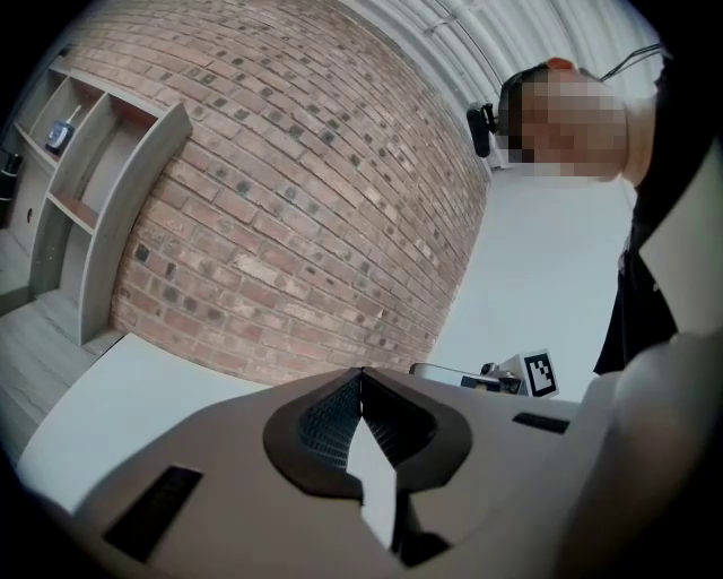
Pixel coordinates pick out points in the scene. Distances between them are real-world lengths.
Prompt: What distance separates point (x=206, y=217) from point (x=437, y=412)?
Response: 0.556 m.

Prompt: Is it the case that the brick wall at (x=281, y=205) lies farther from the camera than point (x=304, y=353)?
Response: No.

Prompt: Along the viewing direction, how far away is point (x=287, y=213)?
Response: 0.443 m.

